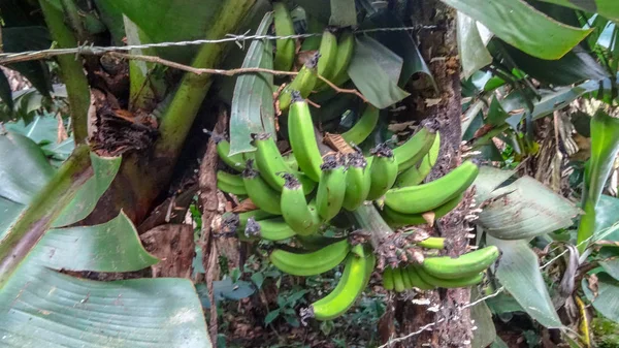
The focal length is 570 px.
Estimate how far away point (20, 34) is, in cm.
150.4
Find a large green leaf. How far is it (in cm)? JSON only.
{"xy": [254, 95], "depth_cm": 108.1}
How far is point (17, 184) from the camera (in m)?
1.170
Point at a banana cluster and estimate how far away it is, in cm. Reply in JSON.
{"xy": [442, 272], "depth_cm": 104.1}
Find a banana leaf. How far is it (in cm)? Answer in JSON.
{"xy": [525, 280], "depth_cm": 152.4}
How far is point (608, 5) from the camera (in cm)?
92.8
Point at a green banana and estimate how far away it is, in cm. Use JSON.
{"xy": [432, 191], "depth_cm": 107.7}
